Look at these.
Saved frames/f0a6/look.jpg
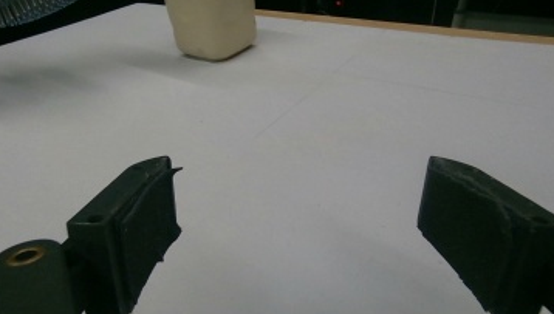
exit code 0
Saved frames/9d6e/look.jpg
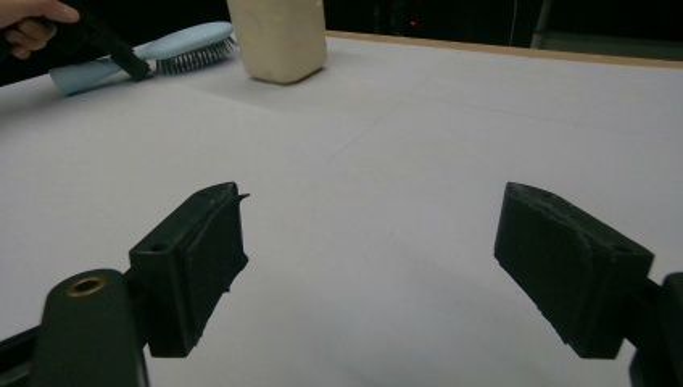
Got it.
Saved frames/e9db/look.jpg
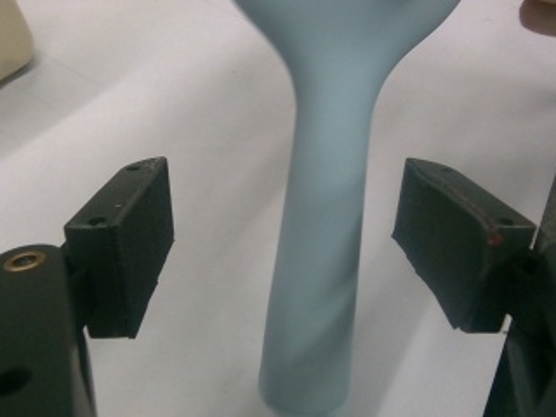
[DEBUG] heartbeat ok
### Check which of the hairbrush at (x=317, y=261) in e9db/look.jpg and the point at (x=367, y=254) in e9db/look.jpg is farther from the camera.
The point at (x=367, y=254) in e9db/look.jpg.

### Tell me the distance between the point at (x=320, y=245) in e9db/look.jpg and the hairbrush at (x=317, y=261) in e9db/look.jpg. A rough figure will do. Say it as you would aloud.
Five millimetres.

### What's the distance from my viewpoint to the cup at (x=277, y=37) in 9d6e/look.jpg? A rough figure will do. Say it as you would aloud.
Three hundred fifty-one millimetres.

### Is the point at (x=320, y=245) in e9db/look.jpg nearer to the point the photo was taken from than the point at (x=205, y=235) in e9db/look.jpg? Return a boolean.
True

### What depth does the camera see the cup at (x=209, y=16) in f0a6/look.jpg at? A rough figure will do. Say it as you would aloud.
Three hundred fifty-three millimetres.

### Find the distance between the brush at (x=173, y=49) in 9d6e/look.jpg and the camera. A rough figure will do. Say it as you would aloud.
Four hundred twenty millimetres.

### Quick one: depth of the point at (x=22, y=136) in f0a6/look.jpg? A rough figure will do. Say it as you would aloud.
Two hundred eighty-three millimetres.

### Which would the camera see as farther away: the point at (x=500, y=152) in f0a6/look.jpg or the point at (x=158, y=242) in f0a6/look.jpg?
The point at (x=500, y=152) in f0a6/look.jpg.

